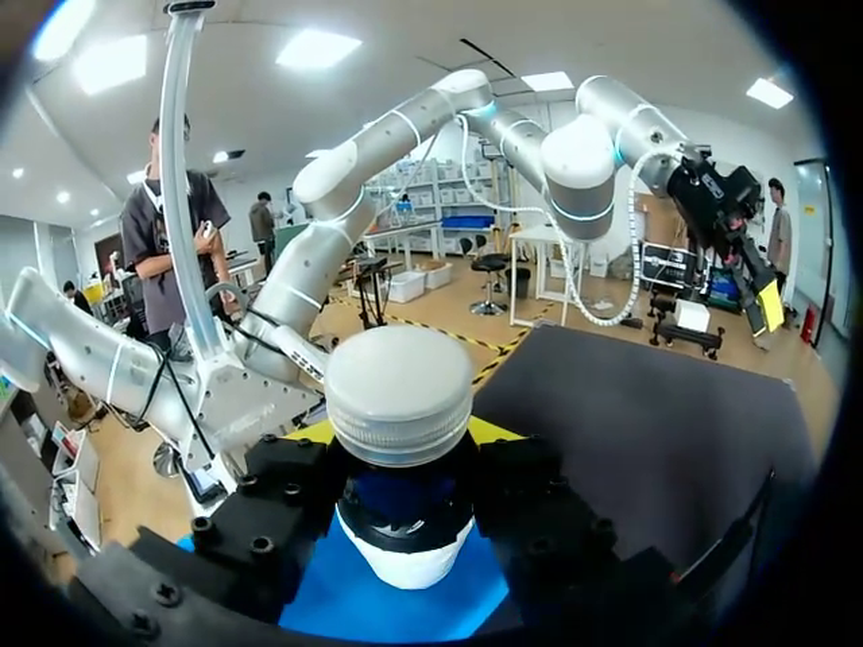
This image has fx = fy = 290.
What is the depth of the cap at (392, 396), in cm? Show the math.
True size: about 3.9 cm
Endpoints: (326, 396), (471, 396)
Size in the image = 471 - 326 = 145 px
Depth = focal length * true size / size in the image = 290 * 3.9 / 145 = 7.8 cm
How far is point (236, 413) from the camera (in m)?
0.364
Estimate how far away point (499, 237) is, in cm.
351.4
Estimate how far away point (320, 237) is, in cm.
49.8
